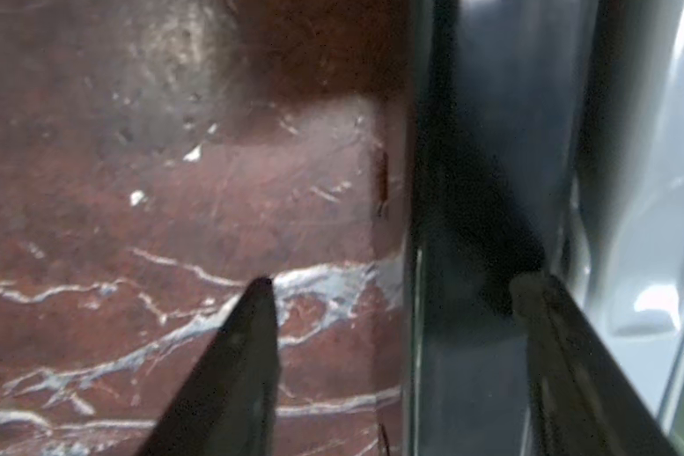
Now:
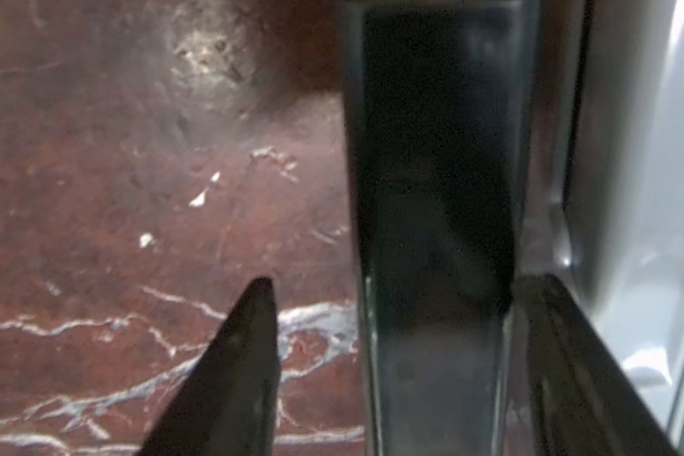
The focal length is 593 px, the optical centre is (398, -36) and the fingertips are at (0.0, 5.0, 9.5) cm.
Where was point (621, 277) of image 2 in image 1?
[629, 216]
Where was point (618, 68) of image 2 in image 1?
[636, 1]
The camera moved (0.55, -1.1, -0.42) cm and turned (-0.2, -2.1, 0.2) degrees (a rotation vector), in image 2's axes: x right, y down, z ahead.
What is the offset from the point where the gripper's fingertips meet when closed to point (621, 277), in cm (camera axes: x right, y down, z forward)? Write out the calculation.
Match in image 1: (629, 216)
Lens distortion: small
Without the rotation = (629, 216) rotated by (0.2, 2.1, -0.2) degrees = (655, 217)
Disparity in y = 217 - 277 = -60 px
Pixels from centre = 217 - (-36) = 253 px
Depth = (focal length * move down - pixels from centre * move ahead) / disparity = (593 * (-1.1) - 253 * (-0.42)) / (-60) = (-652.3 - (-106.26)) / (-60) = -546.04 / (-60) = 9.1 cm
Right of the camera: about 3.4 cm
Down from the camera: about 4.5 cm
Offset = (right, down, depth) - fingertips = (3.4, 4.5, 9.1) - (0.0, 5.0, 9.5) = (3.4, -0.5, -0.4) cm
Between the fingers? maybe
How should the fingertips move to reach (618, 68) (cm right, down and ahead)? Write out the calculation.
Match in image 1: (636, 1)
Lens distortion: small
Without the rotation = (636, 1) rotated by (0.2, 2.1, -0.2) degrees = (662, -1)
Disparity in y = -1 - 68 = -69 px
Pixels from centre = -1 - (-36) = 35 px
Depth = (focal length * move down - pixels from centre * move ahead) / disparity = (593 * (-1.1) - 35 * (-0.42)) / (-69) = (-652.3 - (-14.7)) / (-69) = -637.6 / (-69) = 9.2 cm
Right of the camera = (x - centre x) * depth / focal length = (618 - 398) * 9.2 / 593 = 3.4 cm
Down from the camera = (y - centre y) * depth / focal length = (68 - (-36)) * 9.2 / 593 = 1.6 cm
Offset = (right, down, depth) - fingertips = (3.4, 1.6, 9.2) - (0.0, 5.0, 9.5) = (3.4, -3.4, -0.3) cm
Between the fingers? no
